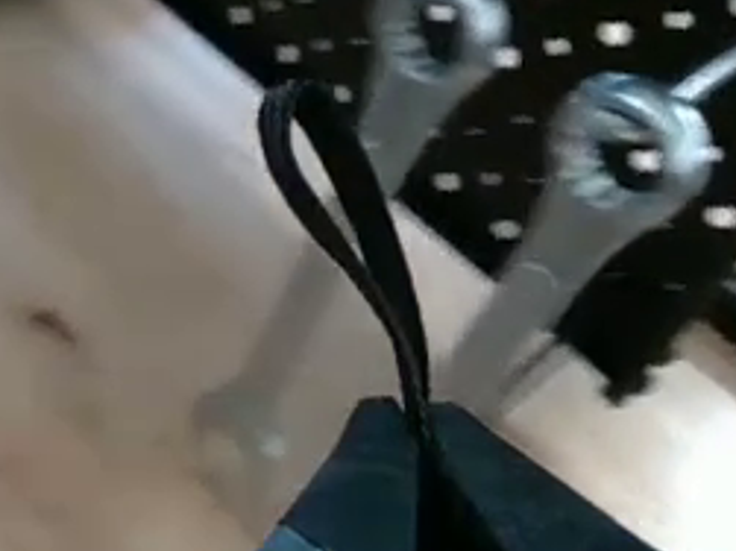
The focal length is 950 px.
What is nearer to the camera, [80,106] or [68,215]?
[68,215]

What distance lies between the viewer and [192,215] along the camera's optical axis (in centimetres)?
31.8

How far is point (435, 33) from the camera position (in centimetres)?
16.2

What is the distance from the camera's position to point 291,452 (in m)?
0.267

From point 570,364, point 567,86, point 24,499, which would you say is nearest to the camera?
point 24,499

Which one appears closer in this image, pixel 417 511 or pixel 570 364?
pixel 417 511

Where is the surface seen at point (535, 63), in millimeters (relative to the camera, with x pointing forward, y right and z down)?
(276, 48, -61)

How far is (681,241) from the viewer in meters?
0.263

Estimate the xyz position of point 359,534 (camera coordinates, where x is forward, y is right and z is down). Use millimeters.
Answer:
(72, -1, 20)

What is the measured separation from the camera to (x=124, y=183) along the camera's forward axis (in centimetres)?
31.8

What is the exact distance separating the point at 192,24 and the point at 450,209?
128 mm

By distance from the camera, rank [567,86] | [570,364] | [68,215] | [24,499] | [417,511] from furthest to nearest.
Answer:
[570,364]
[68,215]
[567,86]
[24,499]
[417,511]

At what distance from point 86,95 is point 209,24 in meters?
0.053

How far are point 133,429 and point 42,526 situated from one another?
0.121ft

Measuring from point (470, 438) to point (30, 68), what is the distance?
29.8 cm

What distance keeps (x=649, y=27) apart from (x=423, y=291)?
0.121 meters

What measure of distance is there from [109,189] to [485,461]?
251 mm

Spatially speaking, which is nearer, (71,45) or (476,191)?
(476,191)

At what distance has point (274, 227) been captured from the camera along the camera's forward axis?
32.9cm

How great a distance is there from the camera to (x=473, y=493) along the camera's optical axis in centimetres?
8.0

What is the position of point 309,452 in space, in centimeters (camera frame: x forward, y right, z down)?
(26.8, -1.7, 5.0)

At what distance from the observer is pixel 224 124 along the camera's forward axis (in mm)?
358

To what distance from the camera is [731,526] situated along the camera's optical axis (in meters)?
0.303
